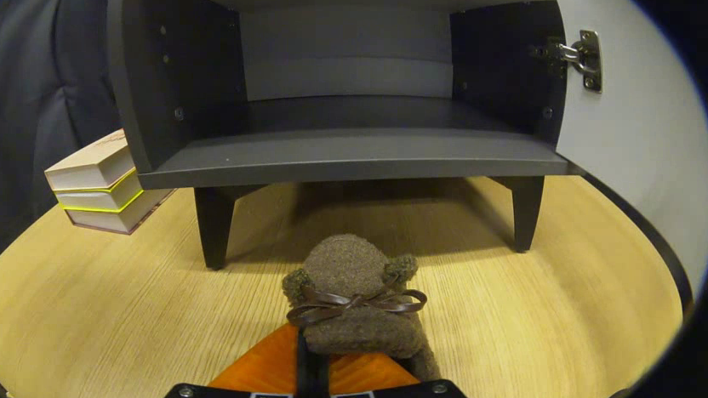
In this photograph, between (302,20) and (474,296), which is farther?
(302,20)

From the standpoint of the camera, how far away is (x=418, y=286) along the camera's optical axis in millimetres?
213

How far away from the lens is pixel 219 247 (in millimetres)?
217

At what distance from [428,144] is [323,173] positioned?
3.11 inches

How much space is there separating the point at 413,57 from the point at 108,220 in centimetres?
49.6

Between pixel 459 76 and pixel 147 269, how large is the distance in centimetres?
48.8

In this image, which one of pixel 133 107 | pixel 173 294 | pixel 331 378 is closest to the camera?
pixel 331 378

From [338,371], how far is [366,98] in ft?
1.15

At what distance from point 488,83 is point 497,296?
10.69 inches

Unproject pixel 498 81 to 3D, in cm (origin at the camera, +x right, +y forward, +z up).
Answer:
(17.4, 26.7, 15.5)

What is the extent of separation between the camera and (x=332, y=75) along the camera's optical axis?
358 mm

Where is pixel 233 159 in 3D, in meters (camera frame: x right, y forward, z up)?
(-0.074, 0.161, 0.029)

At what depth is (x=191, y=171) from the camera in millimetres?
148

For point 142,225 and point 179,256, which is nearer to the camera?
point 179,256

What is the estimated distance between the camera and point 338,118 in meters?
0.25

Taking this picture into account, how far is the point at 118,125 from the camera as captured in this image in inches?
21.21

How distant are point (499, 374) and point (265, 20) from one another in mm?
499

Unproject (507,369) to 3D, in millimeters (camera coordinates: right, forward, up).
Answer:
(115, 136, -132)

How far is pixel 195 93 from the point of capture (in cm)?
20.4

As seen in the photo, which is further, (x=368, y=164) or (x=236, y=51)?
(x=236, y=51)

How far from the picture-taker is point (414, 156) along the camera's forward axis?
16.5 cm

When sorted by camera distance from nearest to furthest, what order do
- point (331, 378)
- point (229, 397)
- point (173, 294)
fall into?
point (229, 397) → point (331, 378) → point (173, 294)

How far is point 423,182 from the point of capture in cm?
36.6
